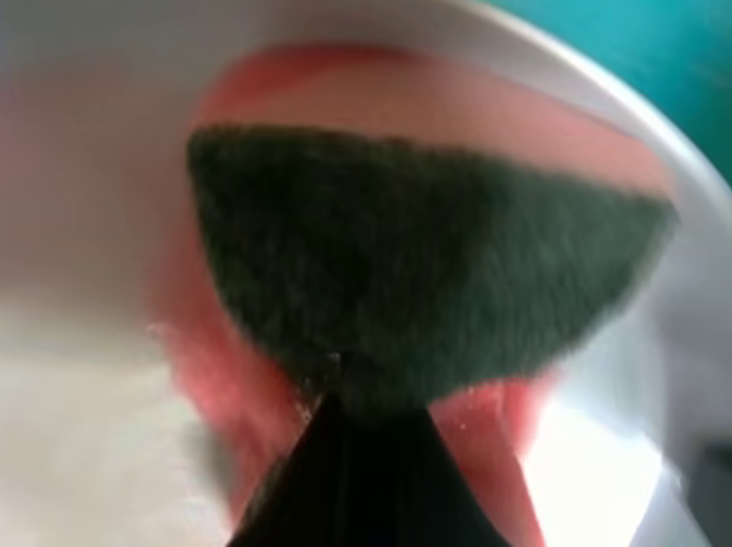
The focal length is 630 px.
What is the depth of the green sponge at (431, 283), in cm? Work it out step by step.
Real size ≈ 6.8 cm
Opposite edges: (207, 254), (605, 307)
Apparent size = √((605 − 207)² + (307 − 254)²) = 402 px
Distance from the camera = focal length × real size ÷ apparent size = 630 × 6.8 ÷ 402 = 10.7 cm
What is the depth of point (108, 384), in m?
0.111
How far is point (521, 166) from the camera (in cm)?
9.8
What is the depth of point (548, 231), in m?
0.101
